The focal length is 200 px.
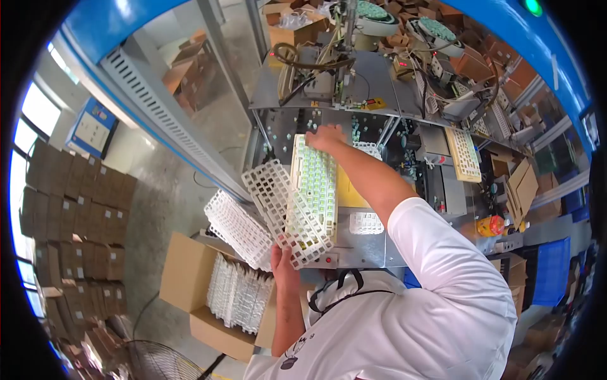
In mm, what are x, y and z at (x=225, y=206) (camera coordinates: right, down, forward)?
(-338, 52, 747)

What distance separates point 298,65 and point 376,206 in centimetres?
33.2

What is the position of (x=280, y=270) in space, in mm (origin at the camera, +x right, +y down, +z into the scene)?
(-65, 185, 441)

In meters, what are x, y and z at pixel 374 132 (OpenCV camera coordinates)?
(0.323, -0.297, 0.873)

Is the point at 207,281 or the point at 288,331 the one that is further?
the point at 207,281

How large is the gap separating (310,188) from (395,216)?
32.1 cm

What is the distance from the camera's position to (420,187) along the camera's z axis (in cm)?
77.9

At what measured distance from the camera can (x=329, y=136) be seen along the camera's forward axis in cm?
51.2

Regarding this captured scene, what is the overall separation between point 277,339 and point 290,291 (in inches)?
5.49

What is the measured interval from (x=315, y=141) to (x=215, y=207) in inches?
19.90

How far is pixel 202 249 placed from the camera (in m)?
0.846

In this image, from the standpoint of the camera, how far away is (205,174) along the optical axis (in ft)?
1.531

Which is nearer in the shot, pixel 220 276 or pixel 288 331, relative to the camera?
pixel 288 331

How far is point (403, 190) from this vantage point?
0.316m

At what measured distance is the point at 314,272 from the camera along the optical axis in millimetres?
1286

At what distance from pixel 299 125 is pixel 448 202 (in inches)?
30.07

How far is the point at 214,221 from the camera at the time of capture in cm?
73.4

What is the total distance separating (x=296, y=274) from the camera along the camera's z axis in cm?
45.6

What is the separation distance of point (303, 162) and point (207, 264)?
2.470ft

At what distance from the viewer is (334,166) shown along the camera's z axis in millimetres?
581
